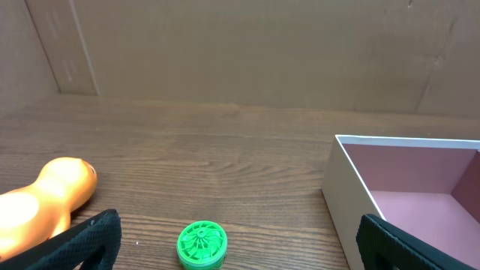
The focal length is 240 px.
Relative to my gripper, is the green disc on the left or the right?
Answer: left
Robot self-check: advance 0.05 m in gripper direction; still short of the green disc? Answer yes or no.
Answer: Yes.
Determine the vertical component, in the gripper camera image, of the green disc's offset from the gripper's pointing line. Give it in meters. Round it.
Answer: 0.13 down
